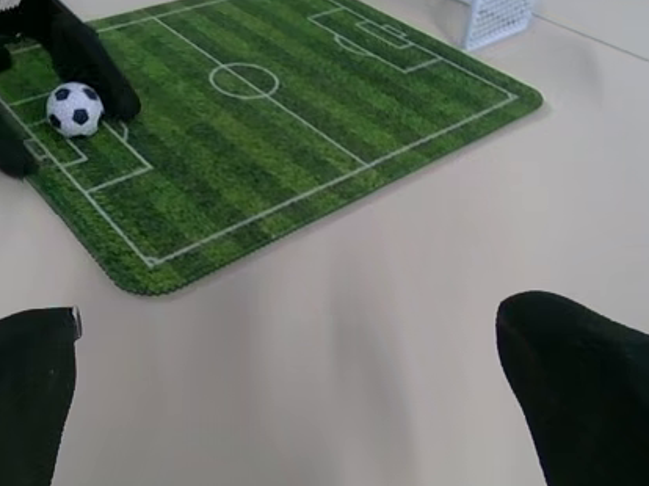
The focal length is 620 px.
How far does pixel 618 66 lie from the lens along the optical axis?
1.177ft

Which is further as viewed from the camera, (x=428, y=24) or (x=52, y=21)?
(x=428, y=24)

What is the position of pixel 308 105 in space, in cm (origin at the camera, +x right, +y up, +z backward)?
(-0.8, 6.3, -29.1)

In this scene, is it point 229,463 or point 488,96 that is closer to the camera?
point 229,463

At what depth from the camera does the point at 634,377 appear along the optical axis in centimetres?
7.2

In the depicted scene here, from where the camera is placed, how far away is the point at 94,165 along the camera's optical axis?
240 millimetres

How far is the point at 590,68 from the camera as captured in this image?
1.161 ft

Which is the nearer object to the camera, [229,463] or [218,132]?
[229,463]

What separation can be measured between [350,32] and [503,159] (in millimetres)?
126

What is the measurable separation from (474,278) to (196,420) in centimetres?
10.9

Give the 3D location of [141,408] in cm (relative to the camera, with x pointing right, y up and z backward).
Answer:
(-5.1, -4.6, -16.5)

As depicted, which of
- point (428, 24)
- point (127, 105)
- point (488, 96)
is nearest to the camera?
point (127, 105)

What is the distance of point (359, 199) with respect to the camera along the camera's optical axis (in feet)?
0.802

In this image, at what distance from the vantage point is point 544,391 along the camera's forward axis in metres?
0.087

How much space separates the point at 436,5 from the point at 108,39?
0.199 metres

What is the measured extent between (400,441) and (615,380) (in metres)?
0.103

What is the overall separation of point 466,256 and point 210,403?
10.9cm

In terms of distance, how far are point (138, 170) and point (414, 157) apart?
0.114 meters

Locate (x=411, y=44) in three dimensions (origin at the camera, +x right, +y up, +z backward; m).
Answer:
(0.046, 0.107, -0.348)

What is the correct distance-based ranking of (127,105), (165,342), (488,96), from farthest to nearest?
(488,96) → (127,105) → (165,342)

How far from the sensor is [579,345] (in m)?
0.080

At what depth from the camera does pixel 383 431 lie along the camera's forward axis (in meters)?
0.169

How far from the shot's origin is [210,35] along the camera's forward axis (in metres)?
0.334
